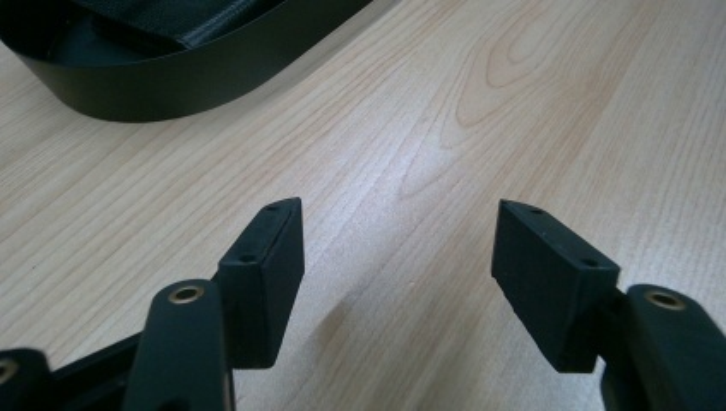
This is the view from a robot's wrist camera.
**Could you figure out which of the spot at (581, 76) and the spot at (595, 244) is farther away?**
The spot at (581, 76)

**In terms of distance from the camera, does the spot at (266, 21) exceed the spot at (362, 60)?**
No

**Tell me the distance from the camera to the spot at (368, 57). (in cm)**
19.1 centimeters

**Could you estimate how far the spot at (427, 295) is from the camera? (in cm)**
12.1 centimeters

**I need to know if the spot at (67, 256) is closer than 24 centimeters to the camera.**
Yes

